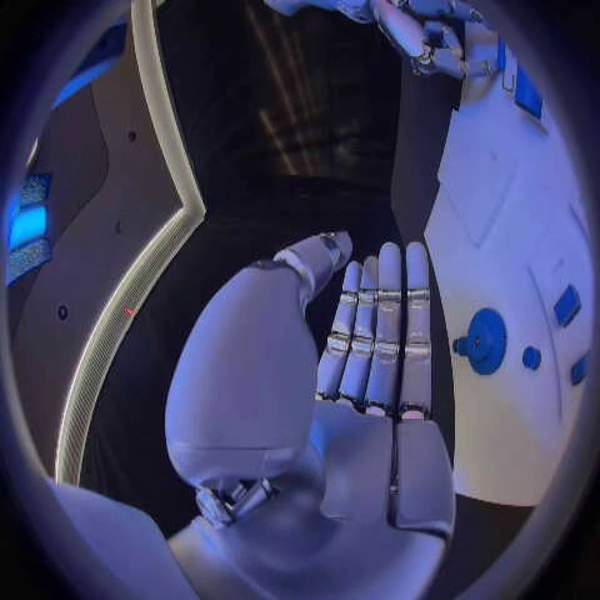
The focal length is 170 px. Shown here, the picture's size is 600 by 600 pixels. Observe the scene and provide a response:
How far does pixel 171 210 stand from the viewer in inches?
42.63

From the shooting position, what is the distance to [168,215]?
106.8 centimetres

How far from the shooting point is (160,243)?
1060 millimetres
